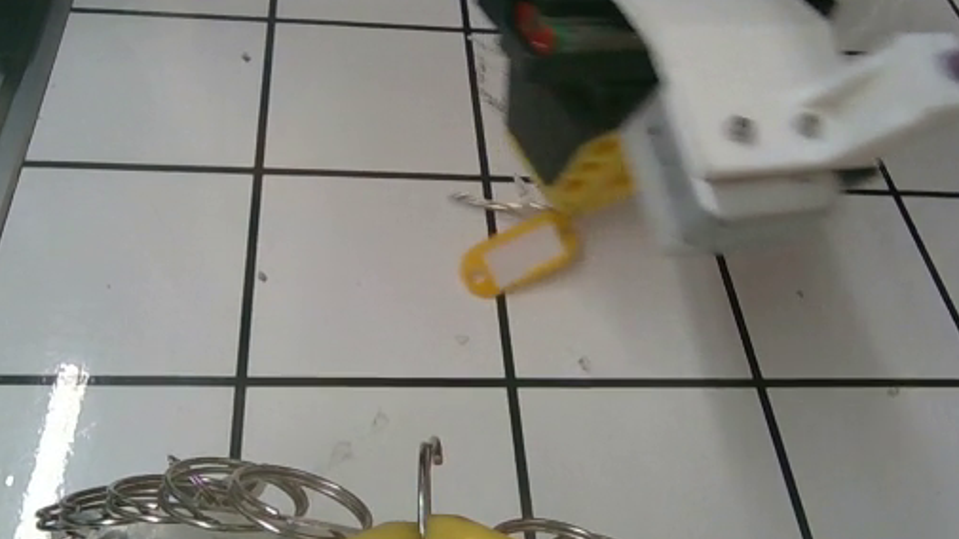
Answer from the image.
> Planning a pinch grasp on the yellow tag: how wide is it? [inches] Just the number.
0.9
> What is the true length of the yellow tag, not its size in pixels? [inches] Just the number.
2.0
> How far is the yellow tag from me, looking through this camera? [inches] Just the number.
12.1
